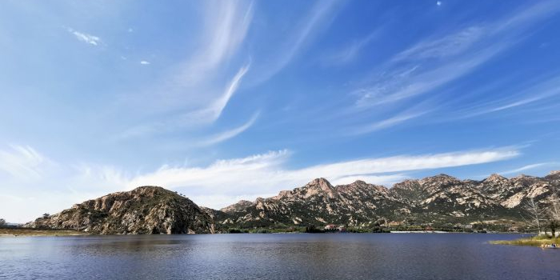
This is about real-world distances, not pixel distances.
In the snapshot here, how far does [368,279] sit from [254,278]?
2590 cm

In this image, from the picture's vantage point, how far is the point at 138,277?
251 ft

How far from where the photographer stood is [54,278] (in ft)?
243

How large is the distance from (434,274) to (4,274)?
4104 inches

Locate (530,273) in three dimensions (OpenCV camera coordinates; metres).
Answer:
(58.60, 31.22, 76.06)

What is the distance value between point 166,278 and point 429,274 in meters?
63.1

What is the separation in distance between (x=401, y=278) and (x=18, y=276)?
88727mm

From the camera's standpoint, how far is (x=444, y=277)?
7388 centimetres

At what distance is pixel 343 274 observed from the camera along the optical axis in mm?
79500

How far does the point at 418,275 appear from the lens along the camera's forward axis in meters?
76.3

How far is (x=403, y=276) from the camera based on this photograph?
7531 cm

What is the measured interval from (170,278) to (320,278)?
34856mm

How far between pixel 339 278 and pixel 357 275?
6.22 m

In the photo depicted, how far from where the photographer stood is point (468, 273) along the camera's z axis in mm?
79438

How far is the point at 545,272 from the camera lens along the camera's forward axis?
249 ft

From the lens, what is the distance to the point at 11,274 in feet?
258

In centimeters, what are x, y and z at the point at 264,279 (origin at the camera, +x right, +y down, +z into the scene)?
(-354, 3167, 7362)

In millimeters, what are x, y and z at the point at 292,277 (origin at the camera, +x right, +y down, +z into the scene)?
(2940, 32529, 76938)
